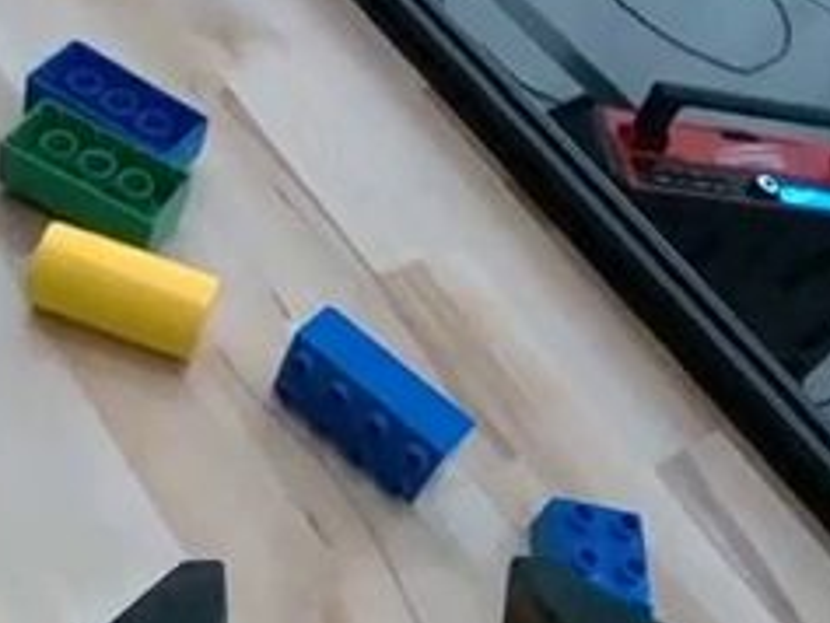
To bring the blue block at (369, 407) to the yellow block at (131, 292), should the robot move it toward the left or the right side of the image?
left
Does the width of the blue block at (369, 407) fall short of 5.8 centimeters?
Yes.
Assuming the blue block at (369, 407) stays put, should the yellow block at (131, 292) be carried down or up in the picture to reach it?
down
